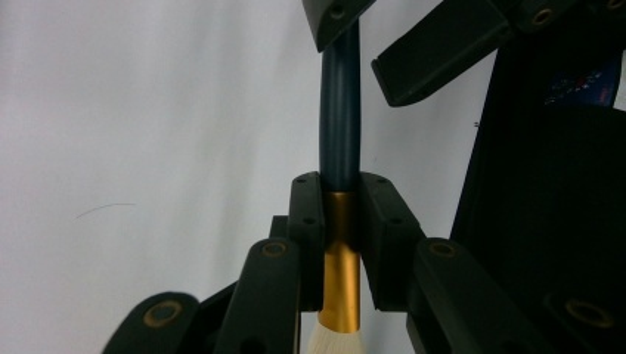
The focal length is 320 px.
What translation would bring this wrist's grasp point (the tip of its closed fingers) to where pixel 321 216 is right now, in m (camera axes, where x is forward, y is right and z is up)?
(-0.039, -0.008, -0.002)

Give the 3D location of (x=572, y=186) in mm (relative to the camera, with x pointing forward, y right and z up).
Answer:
(199, 162, -6)

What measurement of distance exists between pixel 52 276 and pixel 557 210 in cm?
29.9

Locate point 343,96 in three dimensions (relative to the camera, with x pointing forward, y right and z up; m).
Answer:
(0.083, 0.008, 0.021)

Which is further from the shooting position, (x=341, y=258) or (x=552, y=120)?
(x=552, y=120)

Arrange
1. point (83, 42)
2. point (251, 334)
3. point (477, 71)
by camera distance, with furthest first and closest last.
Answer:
point (477, 71), point (83, 42), point (251, 334)

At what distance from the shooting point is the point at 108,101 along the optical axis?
169 millimetres

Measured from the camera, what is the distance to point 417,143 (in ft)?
0.63

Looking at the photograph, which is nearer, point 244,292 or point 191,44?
point 244,292

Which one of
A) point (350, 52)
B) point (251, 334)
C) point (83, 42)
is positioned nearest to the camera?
point (251, 334)

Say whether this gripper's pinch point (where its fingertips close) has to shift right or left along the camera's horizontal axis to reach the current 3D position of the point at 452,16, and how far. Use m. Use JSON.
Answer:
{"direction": "right", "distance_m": 0.034}

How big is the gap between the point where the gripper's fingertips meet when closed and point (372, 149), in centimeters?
8.3

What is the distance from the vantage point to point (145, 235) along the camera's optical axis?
17.8 cm

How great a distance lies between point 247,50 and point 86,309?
0.17 meters

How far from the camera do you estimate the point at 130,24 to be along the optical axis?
16.7 cm

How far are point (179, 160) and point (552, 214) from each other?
229mm

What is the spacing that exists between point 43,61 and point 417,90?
18.5cm

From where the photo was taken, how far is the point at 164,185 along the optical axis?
17.6 centimetres

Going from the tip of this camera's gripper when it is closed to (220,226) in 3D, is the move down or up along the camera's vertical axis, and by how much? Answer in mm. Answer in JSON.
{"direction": "down", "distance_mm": 21}

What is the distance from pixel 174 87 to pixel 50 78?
0.06 metres

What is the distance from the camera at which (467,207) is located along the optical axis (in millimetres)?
200

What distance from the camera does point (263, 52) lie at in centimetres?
17.6

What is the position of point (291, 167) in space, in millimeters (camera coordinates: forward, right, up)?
(184, -12, 6)

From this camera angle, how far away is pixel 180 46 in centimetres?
17.1

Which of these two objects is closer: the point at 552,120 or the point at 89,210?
the point at 89,210

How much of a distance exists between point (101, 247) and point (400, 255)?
0.17m

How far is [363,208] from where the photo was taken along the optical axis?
0.09 m
